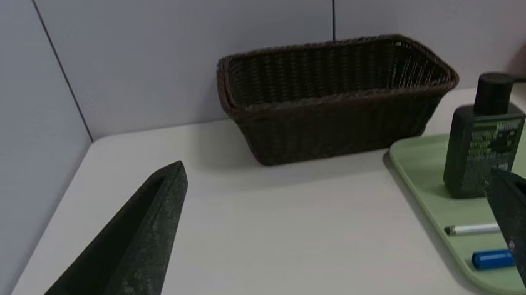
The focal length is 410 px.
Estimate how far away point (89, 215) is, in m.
0.48
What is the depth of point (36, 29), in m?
0.52
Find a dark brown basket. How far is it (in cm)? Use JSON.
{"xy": [327, 99], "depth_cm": 45.9}
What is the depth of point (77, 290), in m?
0.07
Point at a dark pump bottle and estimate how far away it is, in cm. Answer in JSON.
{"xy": [486, 121], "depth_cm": 39.4}
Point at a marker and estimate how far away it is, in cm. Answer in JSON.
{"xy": [486, 259], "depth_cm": 36.0}
